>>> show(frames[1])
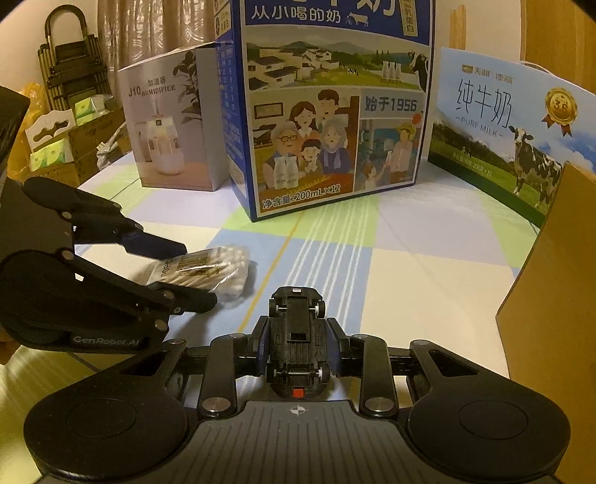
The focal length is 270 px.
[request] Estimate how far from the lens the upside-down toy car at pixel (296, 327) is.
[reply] Depth: 5.1 in.
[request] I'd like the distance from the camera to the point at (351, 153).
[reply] Somewhere near 10.7 in.
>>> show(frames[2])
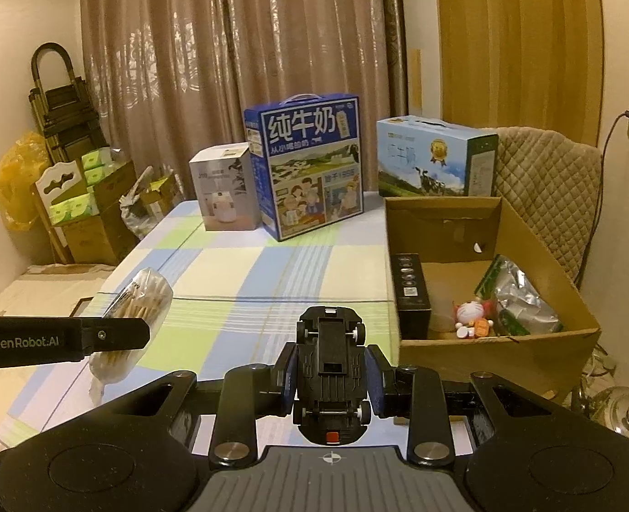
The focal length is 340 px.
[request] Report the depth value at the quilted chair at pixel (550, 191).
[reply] Approximately 30.0 in.
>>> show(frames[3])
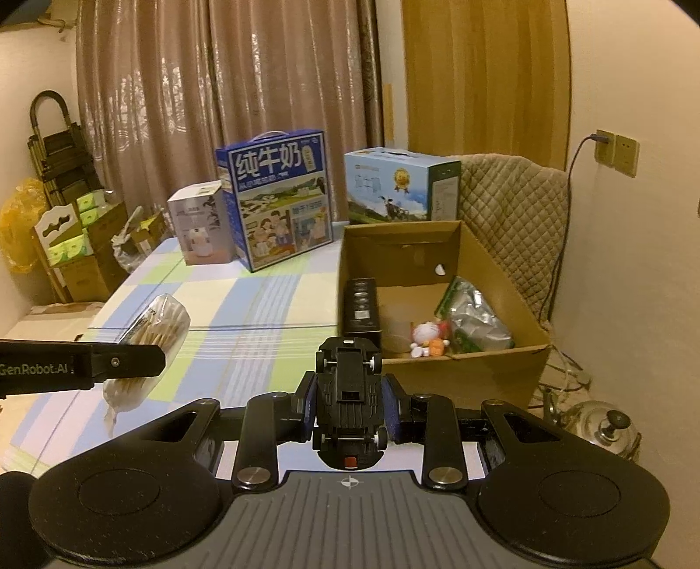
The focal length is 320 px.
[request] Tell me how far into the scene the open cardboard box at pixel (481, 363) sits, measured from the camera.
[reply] Approximately 11.1 in.
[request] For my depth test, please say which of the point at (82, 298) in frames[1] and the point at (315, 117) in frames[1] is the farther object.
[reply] Farther: the point at (315, 117) in frames[1]
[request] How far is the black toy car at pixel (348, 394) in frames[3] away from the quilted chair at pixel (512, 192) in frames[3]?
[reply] Close to 34.6 in.
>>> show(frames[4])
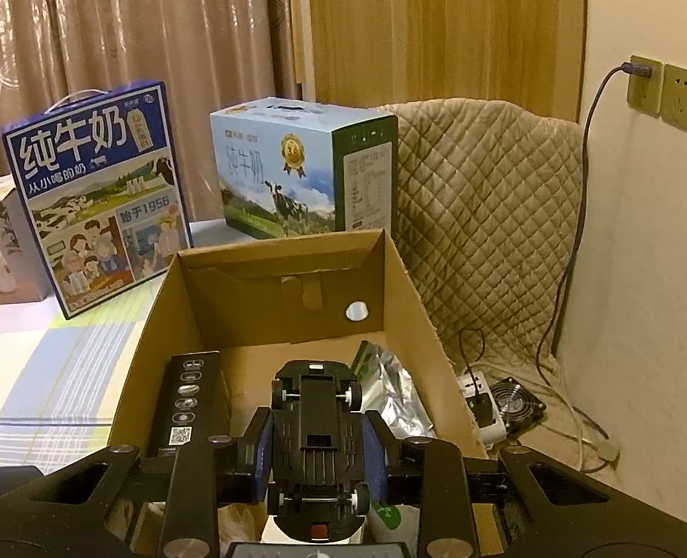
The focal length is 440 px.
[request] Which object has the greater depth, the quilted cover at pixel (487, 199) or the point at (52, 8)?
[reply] I'd go with the point at (52, 8).
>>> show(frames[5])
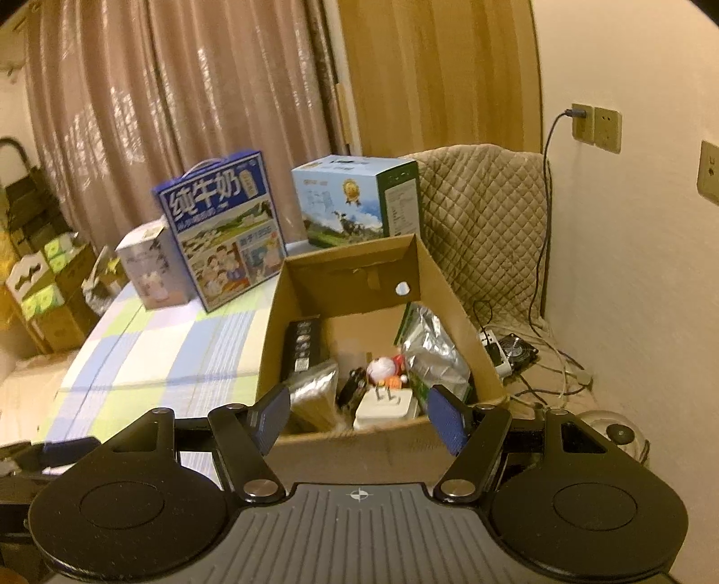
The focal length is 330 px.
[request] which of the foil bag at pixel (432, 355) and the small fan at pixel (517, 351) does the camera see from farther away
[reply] The small fan is more distant.
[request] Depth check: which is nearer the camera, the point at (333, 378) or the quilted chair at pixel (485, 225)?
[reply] The point at (333, 378) is closer.
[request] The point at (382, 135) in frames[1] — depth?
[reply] 10.7 in from the camera.
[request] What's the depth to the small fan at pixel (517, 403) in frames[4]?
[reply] Depth: 30.2 in.
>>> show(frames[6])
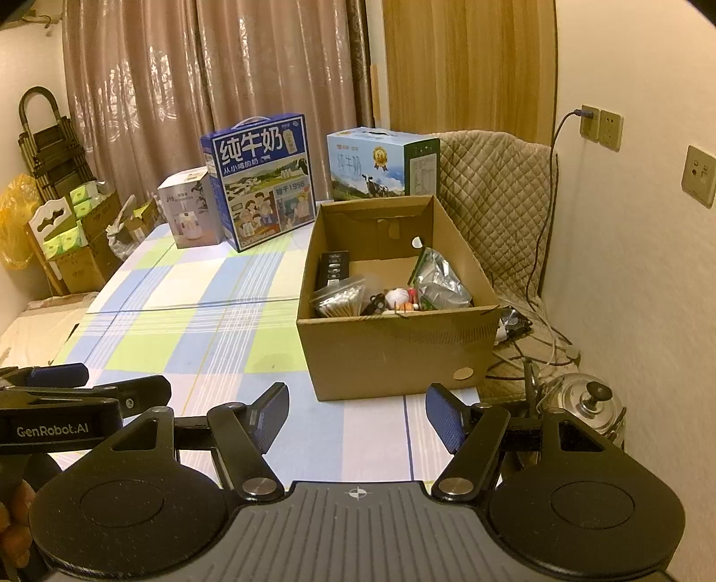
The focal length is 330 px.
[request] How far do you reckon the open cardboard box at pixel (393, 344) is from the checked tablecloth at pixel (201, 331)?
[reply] Roughly 14.4 in.
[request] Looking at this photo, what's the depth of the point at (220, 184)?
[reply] The point at (220, 184) sits about 25.1 in away.
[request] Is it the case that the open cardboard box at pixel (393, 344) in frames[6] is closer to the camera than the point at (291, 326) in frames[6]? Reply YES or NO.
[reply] YES
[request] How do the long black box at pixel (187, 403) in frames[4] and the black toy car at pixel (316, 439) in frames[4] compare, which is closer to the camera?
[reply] Pretty sure it's the black toy car.
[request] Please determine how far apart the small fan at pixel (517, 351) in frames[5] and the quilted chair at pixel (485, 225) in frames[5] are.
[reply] Roughly 13.5 in in a straight line.
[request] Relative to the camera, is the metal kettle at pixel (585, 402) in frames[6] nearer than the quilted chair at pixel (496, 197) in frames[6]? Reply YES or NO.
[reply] YES
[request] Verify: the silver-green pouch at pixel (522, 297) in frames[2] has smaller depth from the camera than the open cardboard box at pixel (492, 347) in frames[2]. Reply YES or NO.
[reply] NO
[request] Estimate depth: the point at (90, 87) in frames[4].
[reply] It's roughly 52.3 in from the lens.
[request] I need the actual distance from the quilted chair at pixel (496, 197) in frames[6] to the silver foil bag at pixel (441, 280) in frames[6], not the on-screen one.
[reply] It's about 21.5 in.
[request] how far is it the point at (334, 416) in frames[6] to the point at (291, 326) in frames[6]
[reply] I get 7.6 in.
